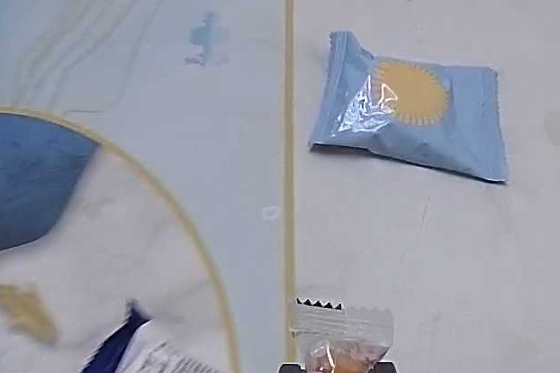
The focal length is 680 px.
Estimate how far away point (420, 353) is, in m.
0.255
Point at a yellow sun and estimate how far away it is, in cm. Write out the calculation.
Location: (410, 89)
Endpoints: (372, 84), (448, 103)
Size in pixels = √((448 − 372)² + (103 − 84)²) = 78 px
Real size ≈ 3.6 cm
Distance from the camera = focal length × real size / size in pixels = 680 × 3.6 / 78 = 31.4 cm
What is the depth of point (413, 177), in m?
0.291
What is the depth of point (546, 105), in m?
0.323
